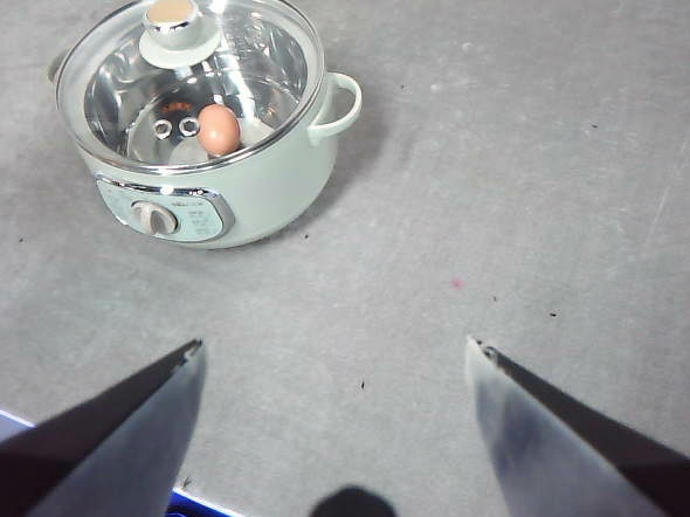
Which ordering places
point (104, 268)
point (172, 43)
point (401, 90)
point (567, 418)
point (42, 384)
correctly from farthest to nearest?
point (401, 90) > point (104, 268) > point (42, 384) > point (172, 43) > point (567, 418)

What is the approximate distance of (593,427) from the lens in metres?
0.091

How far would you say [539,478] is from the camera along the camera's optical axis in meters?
0.099

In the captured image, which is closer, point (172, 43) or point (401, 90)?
point (172, 43)

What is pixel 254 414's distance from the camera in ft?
1.481

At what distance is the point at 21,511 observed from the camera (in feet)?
0.210

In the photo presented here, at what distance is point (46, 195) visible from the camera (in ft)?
1.894

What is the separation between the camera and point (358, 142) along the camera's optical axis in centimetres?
59.4

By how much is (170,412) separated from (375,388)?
0.365 meters

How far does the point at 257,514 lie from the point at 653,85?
24.12 inches

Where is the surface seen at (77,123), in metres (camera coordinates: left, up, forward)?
(0.233, 0.118, 0.461)

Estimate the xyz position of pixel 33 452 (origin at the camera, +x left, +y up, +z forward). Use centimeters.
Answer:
(4.3, -2.7, 7.4)

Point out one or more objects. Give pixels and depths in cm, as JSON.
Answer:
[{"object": "egg", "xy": [221, 128], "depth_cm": 50.5}]

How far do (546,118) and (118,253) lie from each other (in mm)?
485

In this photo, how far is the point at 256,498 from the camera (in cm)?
41.9

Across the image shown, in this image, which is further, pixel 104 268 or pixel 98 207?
pixel 98 207

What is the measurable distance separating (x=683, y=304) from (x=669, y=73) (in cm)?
30.5

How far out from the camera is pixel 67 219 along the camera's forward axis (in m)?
0.561
